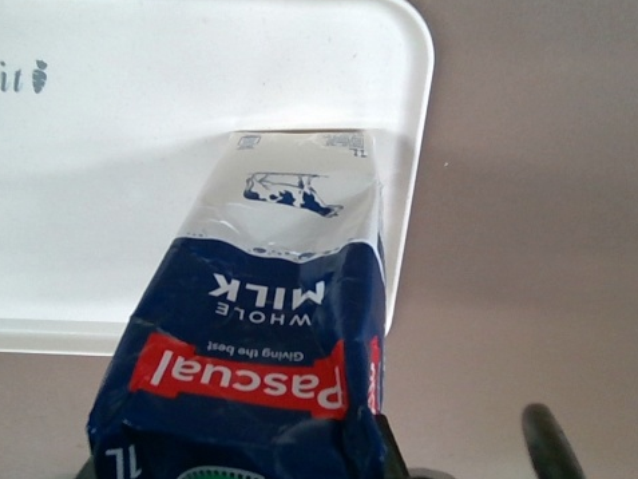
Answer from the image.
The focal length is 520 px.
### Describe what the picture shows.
A blue and white carton of Pascual whole milk appears upside down in front of a white tray on a brownish-grey surface, with a dark, rounded object at the lower right.

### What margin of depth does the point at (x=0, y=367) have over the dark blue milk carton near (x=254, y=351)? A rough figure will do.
9 inches

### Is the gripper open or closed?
The gripper is mostly hidden behind the object at the bottom of the photo, so I can't tell for sure whether it is open or closed.

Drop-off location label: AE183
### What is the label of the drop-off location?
The drop-off location label is AE183.

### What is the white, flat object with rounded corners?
It is a tray.

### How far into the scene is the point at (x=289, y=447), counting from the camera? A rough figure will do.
4 inches

